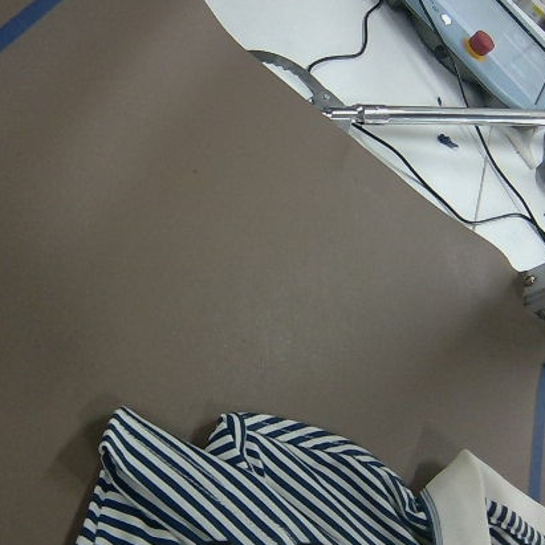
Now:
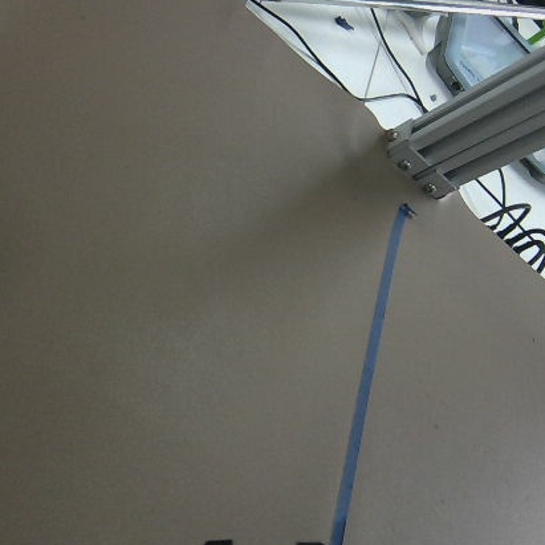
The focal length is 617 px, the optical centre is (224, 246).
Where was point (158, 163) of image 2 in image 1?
[277, 334]
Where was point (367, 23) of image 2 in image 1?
[472, 139]
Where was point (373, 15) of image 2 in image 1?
[477, 131]
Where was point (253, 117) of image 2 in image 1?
[376, 269]
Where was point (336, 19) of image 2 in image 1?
[439, 137]
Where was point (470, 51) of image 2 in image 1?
out of view
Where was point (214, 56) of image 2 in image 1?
[331, 202]
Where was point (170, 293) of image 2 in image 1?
[295, 499]
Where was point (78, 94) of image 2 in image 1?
[191, 260]
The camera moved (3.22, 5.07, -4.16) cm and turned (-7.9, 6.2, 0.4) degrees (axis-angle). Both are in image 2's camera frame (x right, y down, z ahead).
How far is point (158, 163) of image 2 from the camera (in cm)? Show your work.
In image 1: (277, 334)
Lens distortion: small
Without the rotation = (277, 334) rotated by (7.9, -6.2, -0.4) degrees = (210, 248)
Disparity in y = 248 - 163 = 85 px
Pixels from centre = 248 - 246 = 2 px
Depth = (focal length · move down - pixels from centre · move ahead) / disparity = (617 · 5.07 - 2 · (-4.16)) / 85 = (3128.19 - (-8.32)) / 85 = 3136.51 / 85 = 36.9 cm
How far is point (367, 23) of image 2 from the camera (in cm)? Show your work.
In image 1: (472, 139)
Lens distortion: small
Without the rotation = (472, 139) rotated by (7.9, -6.2, -0.4) degrees = (403, 53)
Disparity in x = 403 - 367 = 36 px
Pixels from centre = 403 - 224 = 179 px
Depth = (focal length · move right - pixels from centre · move ahead) / disparity = (617 · 3.22 - 179 · (-4.16)) / 36 = (1986.74 - (-744.64)) / 36 = 2731.38 / 36 = 75.9 cm
